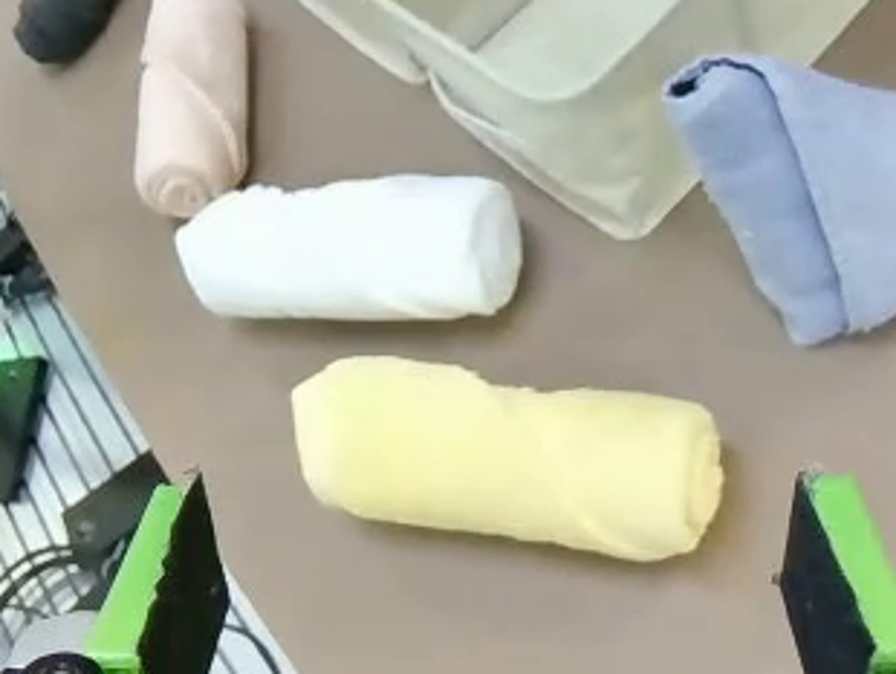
Query: ok so the white roll at x=354, y=247 and the blue cone at x=868, y=186, which one is further away from the camera in this shot
Result: Looks like the white roll.
Query: Width across the yellow roll at x=507, y=458, please. Round it.
Result: It measures about 8 centimeters.
